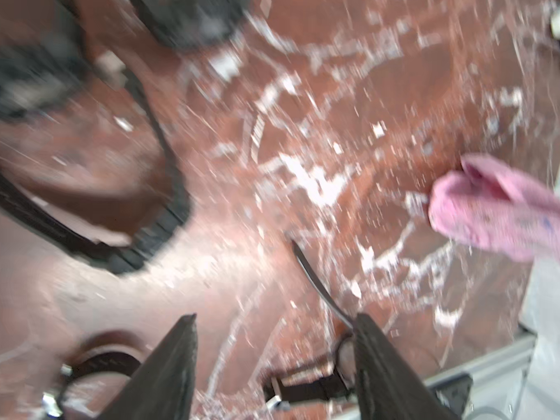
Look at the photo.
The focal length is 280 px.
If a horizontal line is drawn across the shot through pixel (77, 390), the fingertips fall above it.
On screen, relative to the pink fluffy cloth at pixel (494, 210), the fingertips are lower.
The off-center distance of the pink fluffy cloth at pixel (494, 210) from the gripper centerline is 21.9 centimetres right.
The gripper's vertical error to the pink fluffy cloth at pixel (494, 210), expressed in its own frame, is 6.8 centimetres down.
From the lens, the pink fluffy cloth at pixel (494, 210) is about 27.6 centimetres away.
